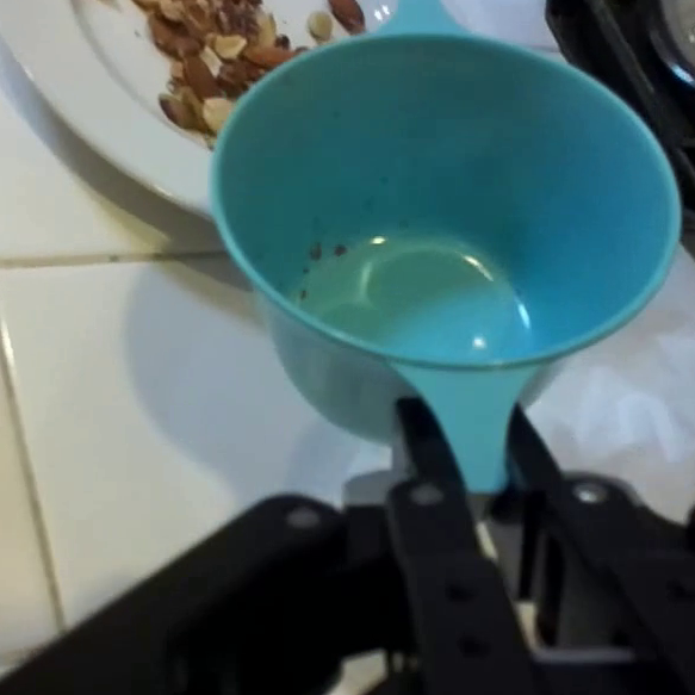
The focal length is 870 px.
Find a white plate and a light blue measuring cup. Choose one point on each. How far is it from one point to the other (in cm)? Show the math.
White plate: at (47, 60), depth ≈ 28.2 cm
Light blue measuring cup: at (458, 178), depth ≈ 21.5 cm
Offset across the image ≈ 13.2 cm
Depth offset = 28.2 − 21.5 = 6.7 cm
Distance = √(offset across the image² + depth offset²) = √(13.2² + 6.7²) = 14.8 cm
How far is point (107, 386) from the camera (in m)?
0.261
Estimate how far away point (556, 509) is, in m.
0.125
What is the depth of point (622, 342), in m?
0.298
